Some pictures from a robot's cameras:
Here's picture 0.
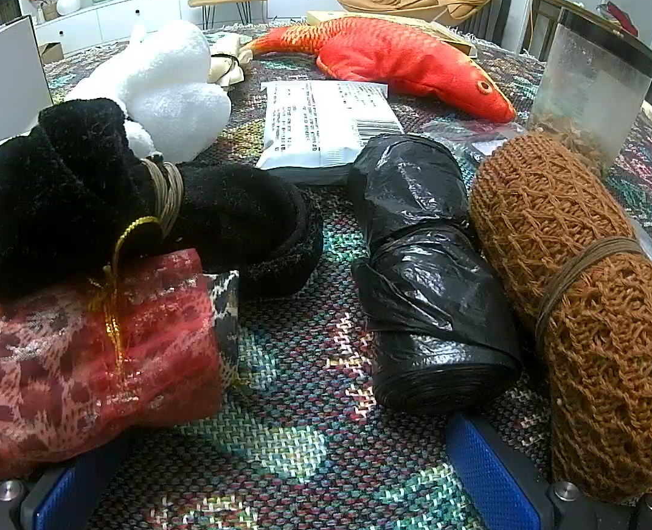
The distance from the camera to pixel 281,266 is 12 cm.
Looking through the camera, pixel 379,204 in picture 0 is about 13 cm away.
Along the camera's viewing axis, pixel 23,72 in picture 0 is 20 cm out.
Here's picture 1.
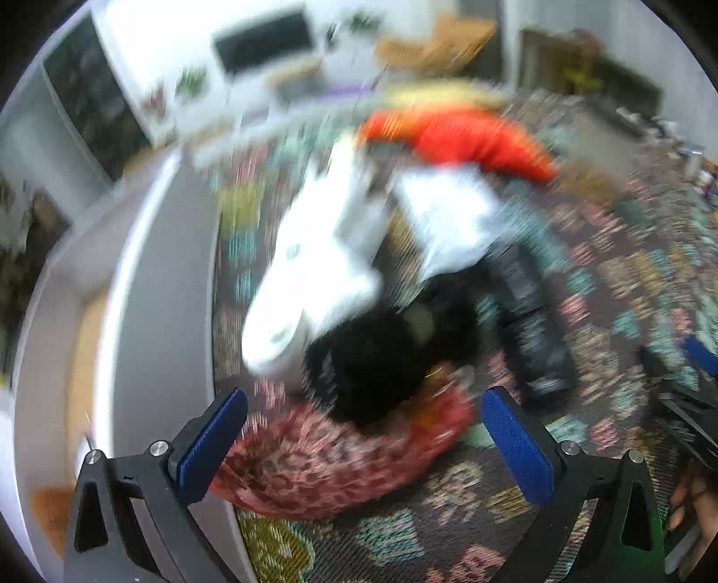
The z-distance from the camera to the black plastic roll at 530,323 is 14 cm.
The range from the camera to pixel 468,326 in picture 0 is 9 cm.
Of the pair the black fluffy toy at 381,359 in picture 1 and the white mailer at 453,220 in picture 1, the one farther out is the white mailer.
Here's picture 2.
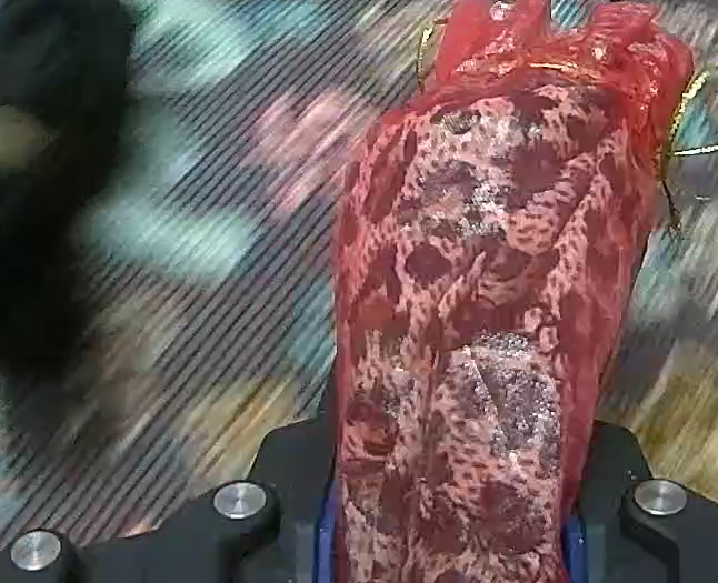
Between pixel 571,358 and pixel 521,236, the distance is 2 cm.
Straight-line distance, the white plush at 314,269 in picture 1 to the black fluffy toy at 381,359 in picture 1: 7 cm.
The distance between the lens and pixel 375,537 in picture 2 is 8 cm.
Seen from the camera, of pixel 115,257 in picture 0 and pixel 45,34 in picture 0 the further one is pixel 45,34 in picture 0.
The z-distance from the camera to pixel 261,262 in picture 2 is 18 cm.
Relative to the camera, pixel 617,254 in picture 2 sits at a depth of 9 cm.
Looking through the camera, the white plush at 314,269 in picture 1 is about 15 cm away.
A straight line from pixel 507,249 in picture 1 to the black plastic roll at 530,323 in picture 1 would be 5 cm long.
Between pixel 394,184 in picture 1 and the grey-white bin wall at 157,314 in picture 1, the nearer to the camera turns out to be the grey-white bin wall at 157,314 in picture 1.
